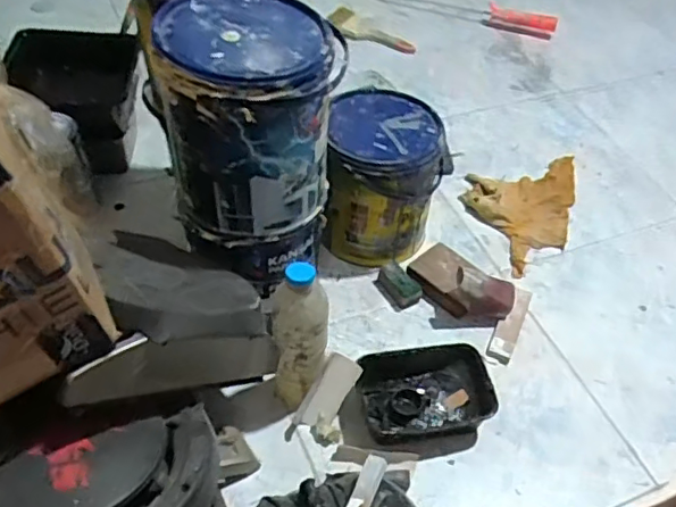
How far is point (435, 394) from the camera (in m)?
0.823
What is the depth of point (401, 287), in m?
0.966
